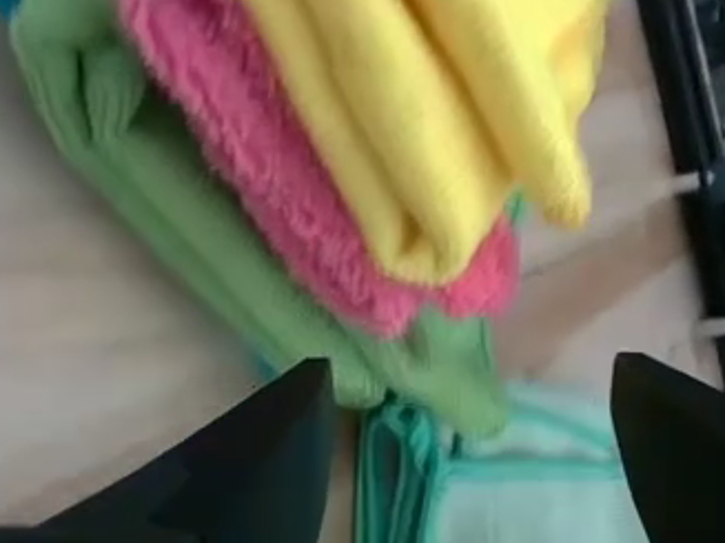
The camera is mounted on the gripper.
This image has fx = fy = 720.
Is the gap between the camera and point x=595, y=156 smaller than 200 mm? no
Is the gap between the camera and the pink towel at x=269, y=145 smaller than 250 mm? yes
Is the gap between the camera and the bright green towel at x=165, y=189 smaller than 400 mm? yes
Is the gap between the camera and point x=699, y=508 smaller than 40 mm? no
Is the gap between the camera and point x=9, y=371 smaller than 80 mm? no
